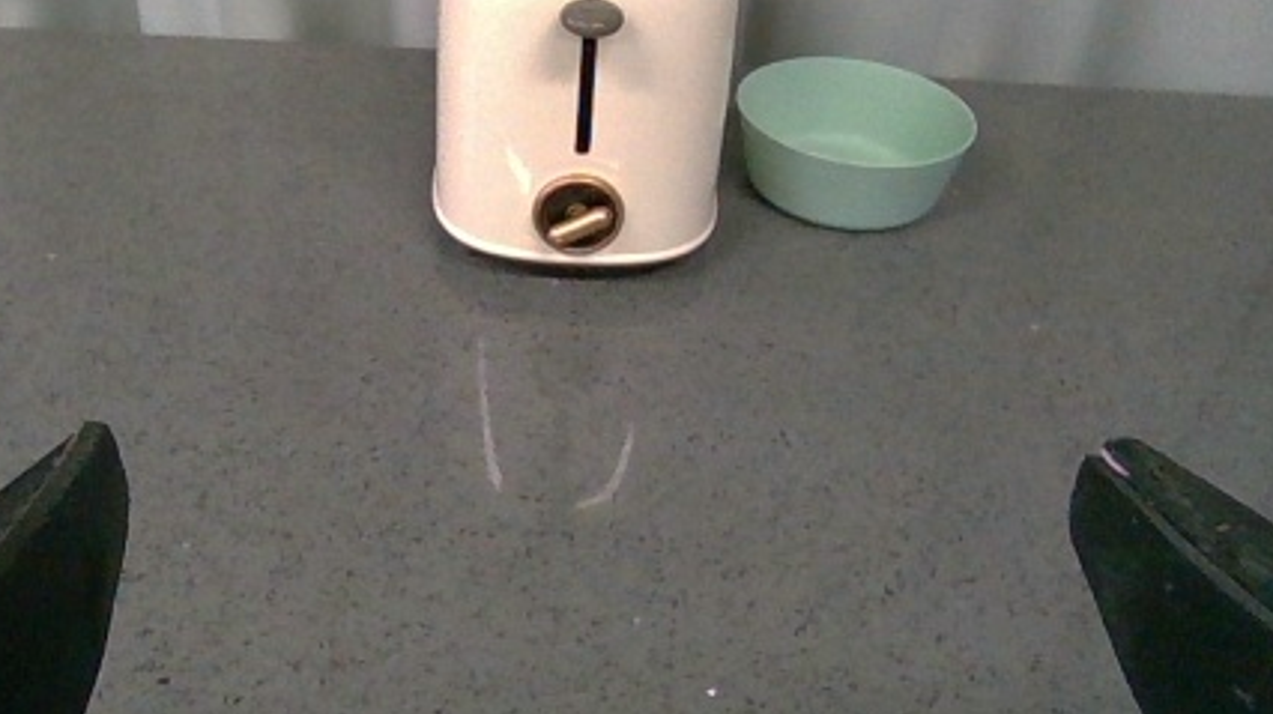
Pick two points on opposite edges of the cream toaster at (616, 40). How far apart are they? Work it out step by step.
Physical span ≈ 12.5 cm
Edge pixels: (437, 33), (733, 46)
Span in the image = √((733 - 437)² + (46 - 33)²) = 296 px
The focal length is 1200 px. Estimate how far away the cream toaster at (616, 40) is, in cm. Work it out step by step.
Depth = focal length · physical span / span in the image = 1200 · 12.5 / 296 = 50.7 cm
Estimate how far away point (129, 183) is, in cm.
63.0
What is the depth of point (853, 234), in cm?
59.5
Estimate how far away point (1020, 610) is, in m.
0.40
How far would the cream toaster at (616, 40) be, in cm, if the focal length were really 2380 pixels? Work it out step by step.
Depth = focal length · physical span / span in the image = 2380 · 12.5 / 296 = 100.5 cm
